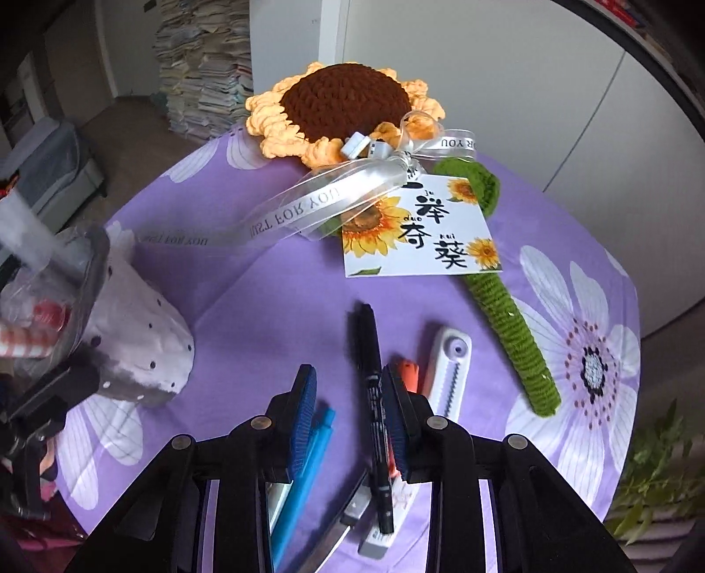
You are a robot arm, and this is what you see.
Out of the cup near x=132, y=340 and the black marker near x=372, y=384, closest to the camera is the cup.
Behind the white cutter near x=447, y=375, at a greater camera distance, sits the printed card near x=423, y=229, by 1.0 inches.
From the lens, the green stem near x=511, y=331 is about 6.2 inches away.
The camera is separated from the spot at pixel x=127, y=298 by 3.4 inches.
